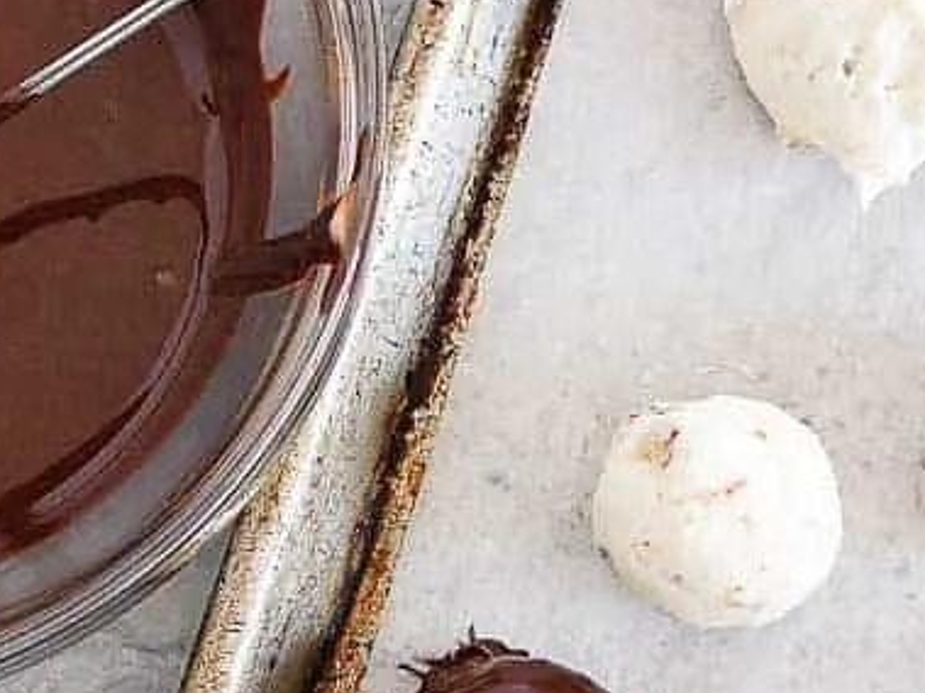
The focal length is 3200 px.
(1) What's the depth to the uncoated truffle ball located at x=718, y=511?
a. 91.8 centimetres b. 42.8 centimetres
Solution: b
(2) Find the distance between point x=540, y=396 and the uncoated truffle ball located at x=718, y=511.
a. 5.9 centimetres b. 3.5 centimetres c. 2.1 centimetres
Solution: b
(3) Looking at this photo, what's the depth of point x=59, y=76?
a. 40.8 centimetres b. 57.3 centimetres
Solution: a
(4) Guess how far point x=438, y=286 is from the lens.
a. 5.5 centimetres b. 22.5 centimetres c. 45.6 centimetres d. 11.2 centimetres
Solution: c
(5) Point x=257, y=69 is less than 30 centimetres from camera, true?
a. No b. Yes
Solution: a
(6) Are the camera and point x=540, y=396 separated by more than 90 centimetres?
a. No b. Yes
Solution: a
